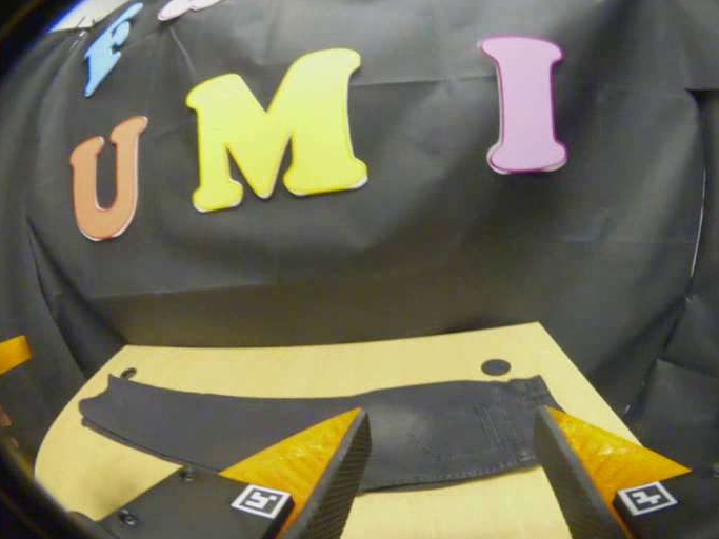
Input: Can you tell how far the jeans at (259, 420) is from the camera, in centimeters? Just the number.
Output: 44.8
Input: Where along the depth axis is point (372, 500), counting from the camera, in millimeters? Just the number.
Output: 314
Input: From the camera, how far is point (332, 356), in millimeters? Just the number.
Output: 672
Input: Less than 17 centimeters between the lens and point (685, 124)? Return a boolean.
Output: False
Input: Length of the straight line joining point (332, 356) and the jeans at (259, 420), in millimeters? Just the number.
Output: 252
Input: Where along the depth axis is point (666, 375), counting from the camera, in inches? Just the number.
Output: 22.0
